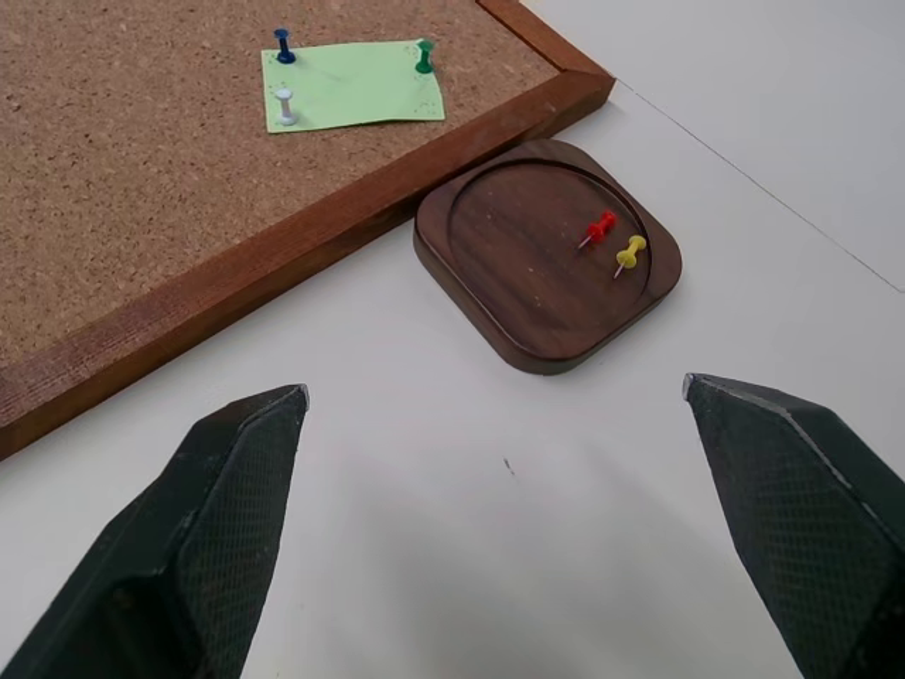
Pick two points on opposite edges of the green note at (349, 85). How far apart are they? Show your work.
Actual span ≈ 7.2 cm
Opposite edges: (265, 92), (435, 78)
Span in pixels = √((435 − 265)² + (92 − 78)²) = 171 px
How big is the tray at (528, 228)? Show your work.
Actual span ≈ 8.7 cm
Opposite edges: (476, 166), (617, 334)
Span in pixels = √((617 − 476)² + (334 − 166)²) = 219 px
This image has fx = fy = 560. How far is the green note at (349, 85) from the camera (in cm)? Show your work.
Distance = focal length × actual span ÷ span in pixels = 560 × 7.2 ÷ 171 = 23.6 cm
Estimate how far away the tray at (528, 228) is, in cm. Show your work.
Distance = focal length × actual span ÷ span in pixels = 560 × 8.7 ÷ 219 = 22.2 cm
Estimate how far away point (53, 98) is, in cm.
21.4
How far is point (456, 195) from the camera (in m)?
0.22
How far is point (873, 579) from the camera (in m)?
0.06
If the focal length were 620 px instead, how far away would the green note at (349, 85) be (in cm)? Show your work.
Distance = focal length × actual span ÷ span in pixels = 620 × 7.2 ÷ 171 = 26.1 cm
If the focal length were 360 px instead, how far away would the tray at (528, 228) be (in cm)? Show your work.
Distance = focal length × actual span ÷ span in pixels = 360 × 8.7 ÷ 219 = 14.3 cm
